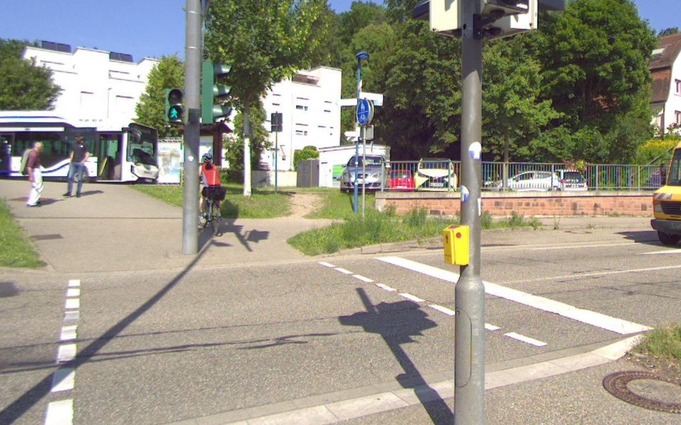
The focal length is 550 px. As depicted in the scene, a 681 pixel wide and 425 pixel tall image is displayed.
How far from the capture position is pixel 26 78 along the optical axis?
4172 centimetres

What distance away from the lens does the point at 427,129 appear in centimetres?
4187

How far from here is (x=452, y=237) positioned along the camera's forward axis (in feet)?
8.97

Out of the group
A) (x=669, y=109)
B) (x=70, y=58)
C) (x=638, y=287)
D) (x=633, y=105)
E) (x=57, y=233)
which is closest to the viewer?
(x=638, y=287)

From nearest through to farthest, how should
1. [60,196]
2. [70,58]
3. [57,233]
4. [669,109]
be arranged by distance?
1. [57,233]
2. [60,196]
3. [669,109]
4. [70,58]

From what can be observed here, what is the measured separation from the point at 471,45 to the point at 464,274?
5430 mm

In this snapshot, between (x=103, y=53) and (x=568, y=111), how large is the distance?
1617 inches

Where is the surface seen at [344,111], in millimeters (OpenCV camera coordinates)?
(615, -12837, 72185)

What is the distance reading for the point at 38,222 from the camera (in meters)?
12.0

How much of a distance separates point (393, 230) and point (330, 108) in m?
52.4

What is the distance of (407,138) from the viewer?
44915mm

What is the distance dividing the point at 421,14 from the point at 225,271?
6059 mm

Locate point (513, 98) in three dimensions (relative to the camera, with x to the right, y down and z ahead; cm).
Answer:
(646, -408, 1971)

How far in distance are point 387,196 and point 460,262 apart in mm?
9034

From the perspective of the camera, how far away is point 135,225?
12.2 m

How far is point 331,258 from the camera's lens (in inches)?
364

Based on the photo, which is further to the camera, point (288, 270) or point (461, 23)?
point (288, 270)

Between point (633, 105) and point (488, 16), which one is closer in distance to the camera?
point (488, 16)

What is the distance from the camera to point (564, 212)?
18128mm

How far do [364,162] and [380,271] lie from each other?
1218cm

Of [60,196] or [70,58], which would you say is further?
[70,58]

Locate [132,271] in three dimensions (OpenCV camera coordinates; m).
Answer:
(-2.88, 0.78, 8.12)

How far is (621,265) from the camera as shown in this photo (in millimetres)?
8556
